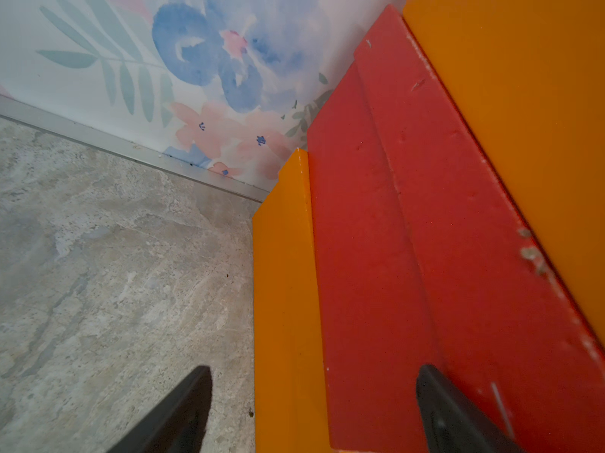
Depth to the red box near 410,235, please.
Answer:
0.120 meters.
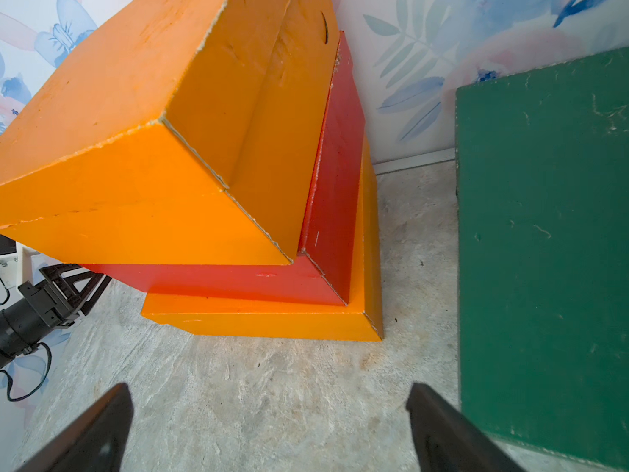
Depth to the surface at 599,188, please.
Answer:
0.264 meters.
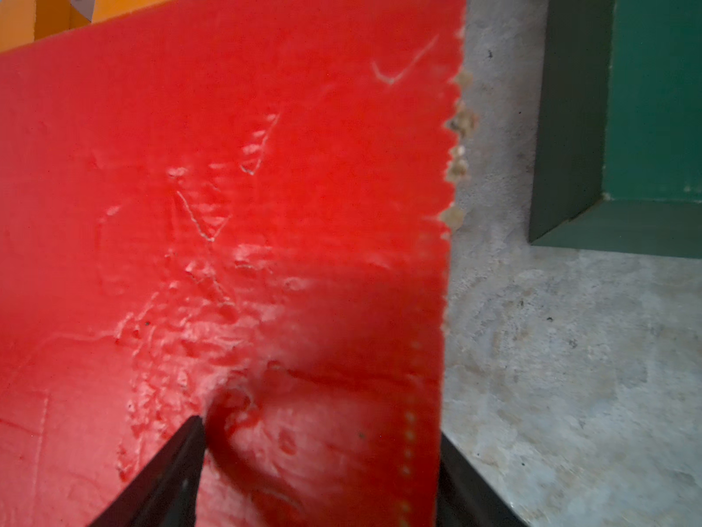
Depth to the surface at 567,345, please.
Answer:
0.256 meters.
